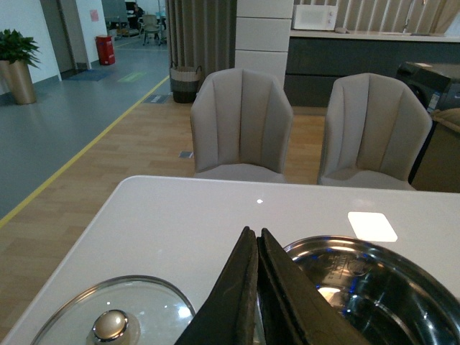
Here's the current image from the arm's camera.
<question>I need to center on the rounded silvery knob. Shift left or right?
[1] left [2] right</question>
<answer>1</answer>
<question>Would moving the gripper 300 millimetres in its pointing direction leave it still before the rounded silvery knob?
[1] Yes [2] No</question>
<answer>2</answer>
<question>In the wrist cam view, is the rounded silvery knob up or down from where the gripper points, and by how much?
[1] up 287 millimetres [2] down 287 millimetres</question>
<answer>2</answer>
